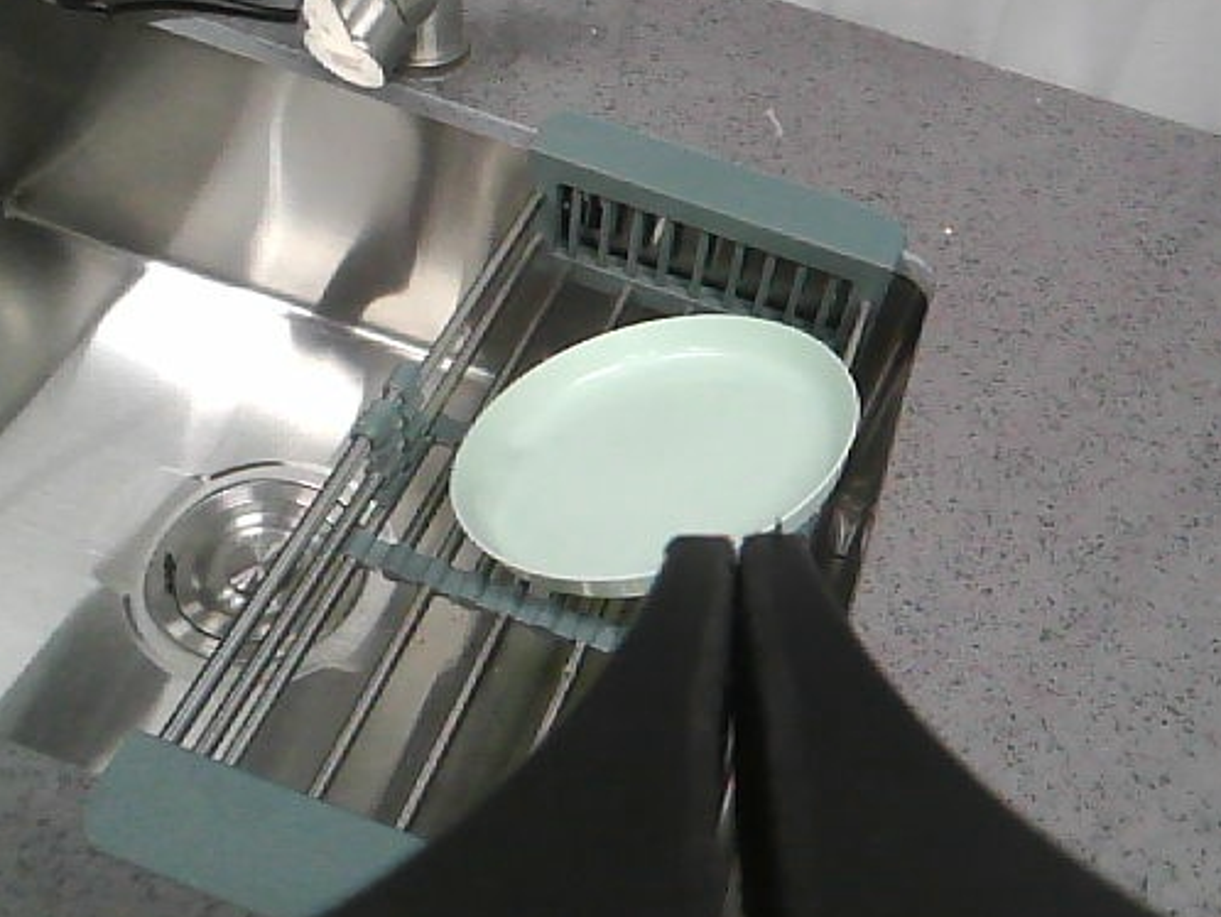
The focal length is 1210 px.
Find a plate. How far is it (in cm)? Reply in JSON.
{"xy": [653, 432], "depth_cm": 56.7}
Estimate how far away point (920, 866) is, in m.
0.066
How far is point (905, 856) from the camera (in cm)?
6.7
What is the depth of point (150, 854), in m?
0.371
